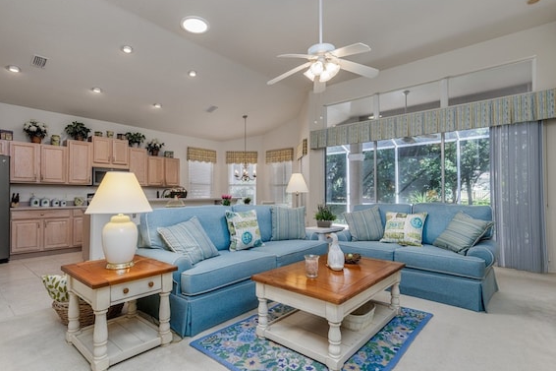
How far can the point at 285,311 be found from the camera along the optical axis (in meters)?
2.67

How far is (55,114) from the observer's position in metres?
5.58

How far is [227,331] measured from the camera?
88.7 inches

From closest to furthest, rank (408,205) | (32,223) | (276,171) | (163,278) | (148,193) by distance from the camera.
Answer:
(163,278)
(408,205)
(32,223)
(148,193)
(276,171)

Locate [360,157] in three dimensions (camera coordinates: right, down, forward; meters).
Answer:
(1.58, -0.52, 5.73)

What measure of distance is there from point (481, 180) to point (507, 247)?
40.2 inches

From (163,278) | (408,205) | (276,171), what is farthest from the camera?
(276,171)

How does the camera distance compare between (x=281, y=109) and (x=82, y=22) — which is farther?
(x=281, y=109)

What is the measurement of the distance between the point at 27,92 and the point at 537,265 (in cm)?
823

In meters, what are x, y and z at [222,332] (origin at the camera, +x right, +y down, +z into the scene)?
(-0.44, 1.16, 2.23)

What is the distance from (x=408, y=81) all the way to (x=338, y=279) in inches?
169

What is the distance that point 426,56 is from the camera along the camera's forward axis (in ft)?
16.1

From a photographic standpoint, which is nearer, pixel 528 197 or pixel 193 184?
pixel 528 197

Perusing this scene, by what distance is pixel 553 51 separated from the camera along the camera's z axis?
4070 mm

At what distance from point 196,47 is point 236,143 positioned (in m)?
4.14

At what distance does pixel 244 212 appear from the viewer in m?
3.40

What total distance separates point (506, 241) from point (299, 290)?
12.7 feet

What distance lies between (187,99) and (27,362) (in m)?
5.12

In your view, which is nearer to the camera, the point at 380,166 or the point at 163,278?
the point at 163,278

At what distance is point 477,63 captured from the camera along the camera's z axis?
4.53m

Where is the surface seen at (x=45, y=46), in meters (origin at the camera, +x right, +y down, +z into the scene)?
(-3.21, -1.91, 3.93)

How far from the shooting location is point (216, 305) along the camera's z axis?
234 centimetres

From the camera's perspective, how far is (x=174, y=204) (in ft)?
14.7
